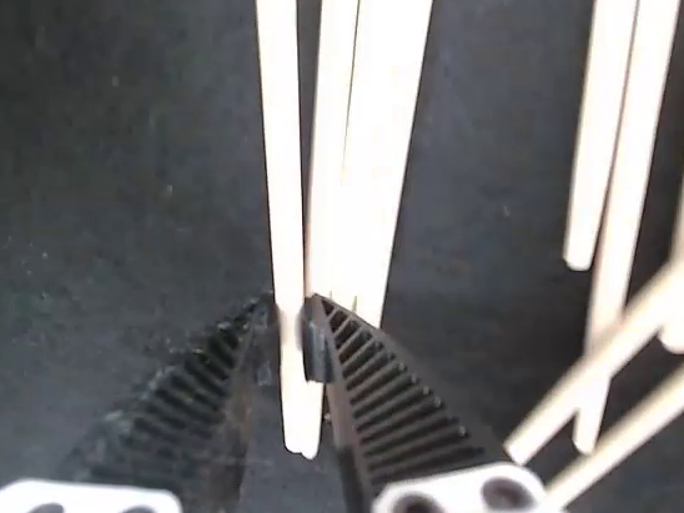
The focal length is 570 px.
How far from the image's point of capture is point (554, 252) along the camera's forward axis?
12.3cm

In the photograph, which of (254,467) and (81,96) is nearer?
(81,96)

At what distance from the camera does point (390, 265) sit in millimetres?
127

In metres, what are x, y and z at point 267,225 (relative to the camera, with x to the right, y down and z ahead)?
(-0.016, -0.007, 0.122)

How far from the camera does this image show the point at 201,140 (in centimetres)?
11.3

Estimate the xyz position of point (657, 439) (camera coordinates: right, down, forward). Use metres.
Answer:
(0.081, 0.047, 0.151)

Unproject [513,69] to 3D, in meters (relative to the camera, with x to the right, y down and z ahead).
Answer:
(0.031, -0.034, 0.104)

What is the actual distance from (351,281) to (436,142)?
3.7 cm

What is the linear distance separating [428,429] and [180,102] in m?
0.075

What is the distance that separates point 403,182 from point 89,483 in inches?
3.01

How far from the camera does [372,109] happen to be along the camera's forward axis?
0.108 m

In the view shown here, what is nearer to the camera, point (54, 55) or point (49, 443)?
point (54, 55)

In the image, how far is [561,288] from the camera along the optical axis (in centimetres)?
12.8

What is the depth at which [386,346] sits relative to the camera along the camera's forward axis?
0.362ft

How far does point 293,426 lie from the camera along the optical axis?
0.152 metres

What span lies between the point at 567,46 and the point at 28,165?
0.108 metres

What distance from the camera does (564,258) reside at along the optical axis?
124mm

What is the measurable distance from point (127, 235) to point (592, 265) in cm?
10.2

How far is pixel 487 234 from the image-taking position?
12.2cm
